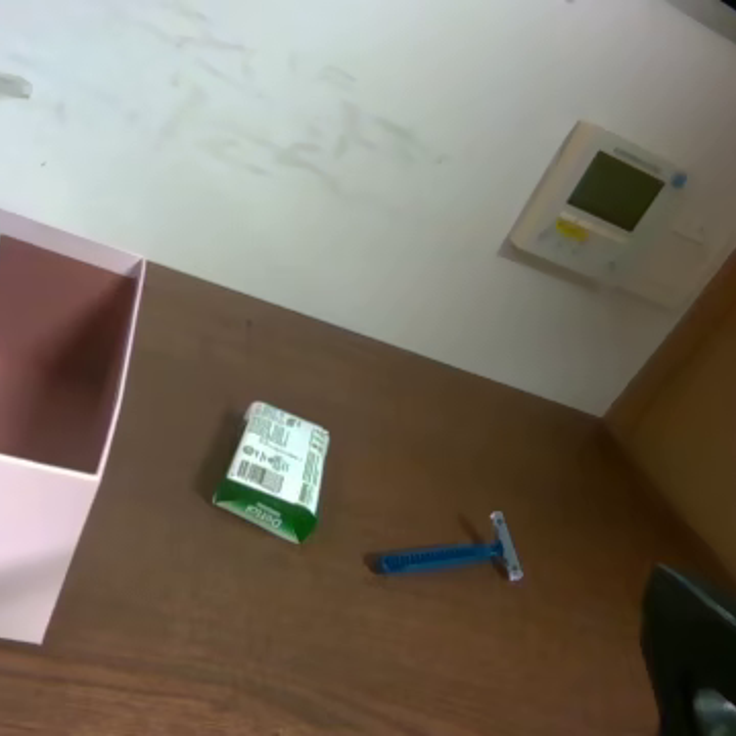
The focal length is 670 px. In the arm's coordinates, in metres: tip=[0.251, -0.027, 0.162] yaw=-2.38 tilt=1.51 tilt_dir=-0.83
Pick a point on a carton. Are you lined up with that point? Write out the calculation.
Carton: at (279, 475)
Going straight down, the gripper lands: below the picture
Offset right in the picture ~ 0.052 m
Offset up in the picture ~ 0.232 m
Picture right, in the arm's axes = (cos(yaw), sin(yaw)) = (cos(-2.38), sin(-2.38)) = (-0.724, -0.690)
Picture up, in the arm's axes = (-sin(yaw), cos(yaw)) = (0.690, -0.724)
Move = offset right * picture right + offset up * picture up = 0.052 * (-0.724, -0.690) + 0.232 * (0.690, -0.724) = (0.122, -0.204) m
Target = tip + move = (0.251, -0.027) + (0.122, -0.204) = (0.373, -0.231) m
Distance to move = sqrt(0.122**2 + (-0.204)**2) = 0.238 m
Lined up (within 0.02 m)? 0.238 >= 0.02, so no
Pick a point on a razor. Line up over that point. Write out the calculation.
Razor: at (452, 553)
Going straight down, the gripper lands: below the picture
Offset right in the picture ~ 0.178 m
Offset up in the picture ~ 0.243 m
Picture right, in the arm's axes = (cos(yaw), sin(yaw)) = (cos(-2.38), sin(-2.38)) = (-0.724, -0.690)
Picture up, in the arm's axes = (-sin(yaw), cos(yaw)) = (0.690, -0.724)
Move = offset right * picture right + offset up * picture up = 0.178 * (-0.724, -0.690) + 0.243 * (0.690, -0.724) = (0.039, -0.299) m
Target = tip + move = (0.251, -0.027) + (0.039, -0.299) = (0.290, -0.326) m
Distance to move = sqrt(0.039**2 + (-0.299)**2) = 0.302 m
Lined up to begin with (within 0.02 m)? 0.302 >= 0.02, so no
